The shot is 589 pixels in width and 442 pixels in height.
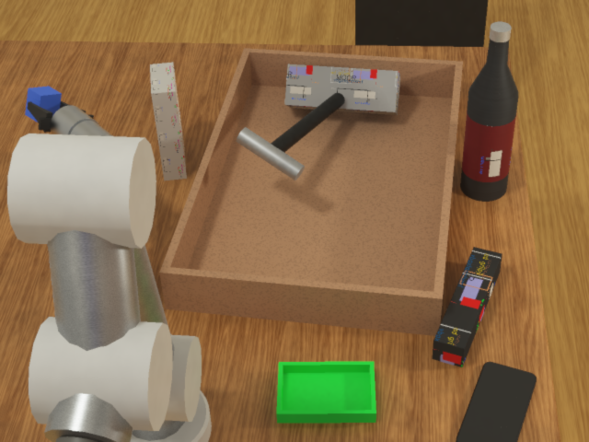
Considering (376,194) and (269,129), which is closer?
(376,194)

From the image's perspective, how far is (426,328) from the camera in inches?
58.19

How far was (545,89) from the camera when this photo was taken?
10.824 ft

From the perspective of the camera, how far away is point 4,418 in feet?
4.595

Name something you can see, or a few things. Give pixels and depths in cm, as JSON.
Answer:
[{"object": "bottle", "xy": [490, 122], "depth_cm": 160.0}, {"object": "box", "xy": [467, 308], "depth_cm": 147.0}]

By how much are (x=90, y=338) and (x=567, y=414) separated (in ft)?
5.273

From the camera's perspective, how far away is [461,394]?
4.608 feet

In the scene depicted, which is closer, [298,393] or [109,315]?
[109,315]

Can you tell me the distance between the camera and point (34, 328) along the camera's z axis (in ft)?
4.998

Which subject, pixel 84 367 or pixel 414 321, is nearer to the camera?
pixel 84 367

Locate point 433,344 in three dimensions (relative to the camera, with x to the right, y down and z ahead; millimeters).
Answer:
(190, 169, 1432)

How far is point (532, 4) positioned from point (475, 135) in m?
2.236

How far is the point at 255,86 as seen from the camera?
197.1 cm

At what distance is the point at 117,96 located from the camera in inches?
77.41

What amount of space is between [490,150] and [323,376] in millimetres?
463

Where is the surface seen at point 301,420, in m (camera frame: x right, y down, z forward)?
(0.009, 0.261, 1.374)

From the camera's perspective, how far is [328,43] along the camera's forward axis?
354.8cm
